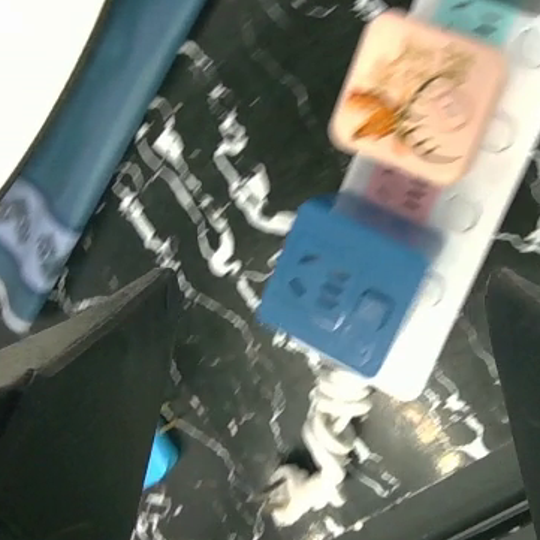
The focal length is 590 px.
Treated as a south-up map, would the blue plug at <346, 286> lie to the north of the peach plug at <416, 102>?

yes

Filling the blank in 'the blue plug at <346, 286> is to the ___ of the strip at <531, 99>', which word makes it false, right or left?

right

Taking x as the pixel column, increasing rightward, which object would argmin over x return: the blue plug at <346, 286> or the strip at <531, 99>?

the blue plug

